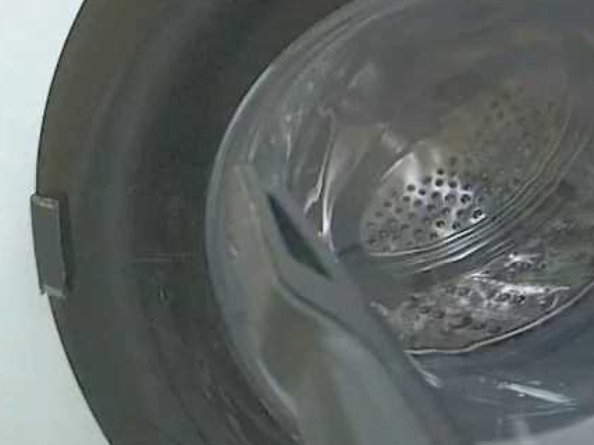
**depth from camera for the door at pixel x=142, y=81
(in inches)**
Its depth is about 13.8 inches.

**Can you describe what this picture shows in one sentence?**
A gray gripper is in front of the round, dark-rimmed door of a white front-loading washing machine, with a perforated metal drum visible through the clear glass.

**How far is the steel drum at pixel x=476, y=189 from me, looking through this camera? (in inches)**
Depth: 19.0 inches.

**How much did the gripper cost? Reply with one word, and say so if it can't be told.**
Unknown

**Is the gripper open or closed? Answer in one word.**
Unclear

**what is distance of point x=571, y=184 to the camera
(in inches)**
Somewhere near 19.1 inches.

